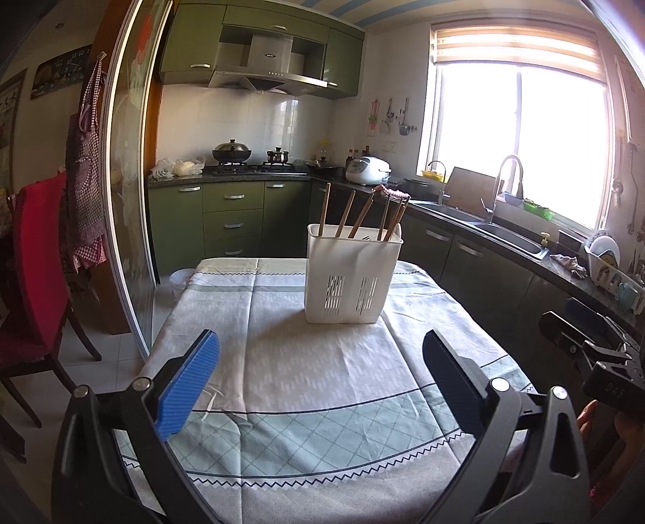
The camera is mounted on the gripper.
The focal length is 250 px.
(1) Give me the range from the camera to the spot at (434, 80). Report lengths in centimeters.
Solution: 140.4
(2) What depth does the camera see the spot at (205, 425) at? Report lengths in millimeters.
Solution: 215
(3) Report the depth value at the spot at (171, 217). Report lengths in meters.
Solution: 1.504
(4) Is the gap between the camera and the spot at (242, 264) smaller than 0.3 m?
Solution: no
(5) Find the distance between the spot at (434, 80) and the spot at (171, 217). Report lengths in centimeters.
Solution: 225.3
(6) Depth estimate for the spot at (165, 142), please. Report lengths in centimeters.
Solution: 163.5
